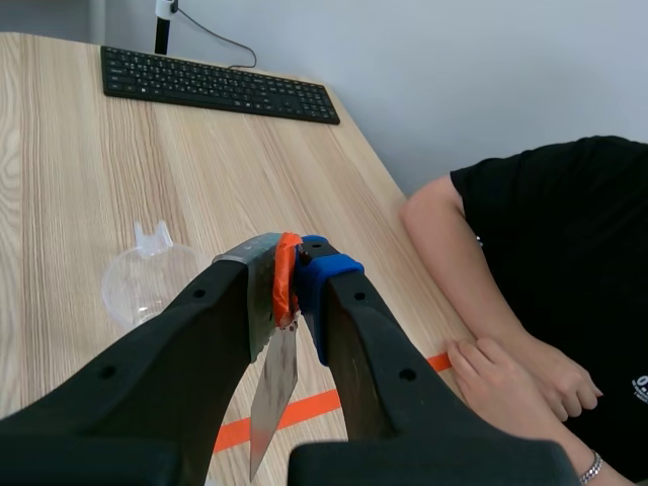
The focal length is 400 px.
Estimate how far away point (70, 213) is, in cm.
44.2
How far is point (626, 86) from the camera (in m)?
0.676
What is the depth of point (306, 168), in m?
0.662
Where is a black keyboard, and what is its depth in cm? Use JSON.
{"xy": [134, 75], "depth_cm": 62.0}
